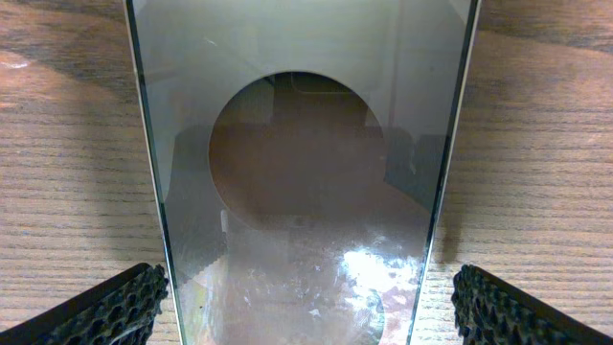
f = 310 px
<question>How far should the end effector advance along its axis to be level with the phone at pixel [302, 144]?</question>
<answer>0.4 in</answer>
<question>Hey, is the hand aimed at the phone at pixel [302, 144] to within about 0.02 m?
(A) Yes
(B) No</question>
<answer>(B)</answer>
